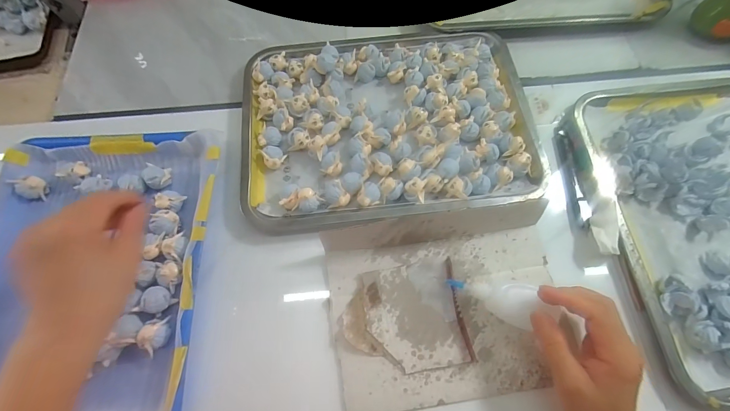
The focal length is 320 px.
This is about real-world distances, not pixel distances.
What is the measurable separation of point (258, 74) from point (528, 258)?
1.295 ft

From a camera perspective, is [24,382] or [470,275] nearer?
[24,382]

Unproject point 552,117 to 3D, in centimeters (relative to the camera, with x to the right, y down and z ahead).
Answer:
(23.7, -11.1, 40.7)

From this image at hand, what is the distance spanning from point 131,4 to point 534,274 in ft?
2.279

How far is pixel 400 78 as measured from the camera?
1.392 ft

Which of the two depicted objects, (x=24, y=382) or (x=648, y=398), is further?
(x=648, y=398)

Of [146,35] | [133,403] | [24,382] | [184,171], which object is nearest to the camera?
[24,382]

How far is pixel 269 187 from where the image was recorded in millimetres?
385

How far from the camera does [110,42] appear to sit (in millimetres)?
481

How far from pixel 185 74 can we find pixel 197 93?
0.127ft

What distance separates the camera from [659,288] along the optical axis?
0.325 metres

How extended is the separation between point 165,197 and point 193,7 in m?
0.335

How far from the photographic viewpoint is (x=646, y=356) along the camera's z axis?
313mm

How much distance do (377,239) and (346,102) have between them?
0.658 feet

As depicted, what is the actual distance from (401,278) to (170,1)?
1.815ft

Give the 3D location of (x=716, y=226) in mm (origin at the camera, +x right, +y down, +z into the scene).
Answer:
(373, 22, 342)

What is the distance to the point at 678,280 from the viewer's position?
0.319 m

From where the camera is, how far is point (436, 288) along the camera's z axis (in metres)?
0.336

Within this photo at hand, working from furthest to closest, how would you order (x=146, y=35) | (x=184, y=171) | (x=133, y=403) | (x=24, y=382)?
(x=146, y=35) → (x=184, y=171) → (x=133, y=403) → (x=24, y=382)

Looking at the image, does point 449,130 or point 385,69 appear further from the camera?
point 385,69

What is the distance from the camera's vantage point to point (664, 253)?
0.346 meters

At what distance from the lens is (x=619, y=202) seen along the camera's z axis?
35.9 cm

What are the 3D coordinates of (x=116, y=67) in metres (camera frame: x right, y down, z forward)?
(-0.358, -0.199, 0.465)
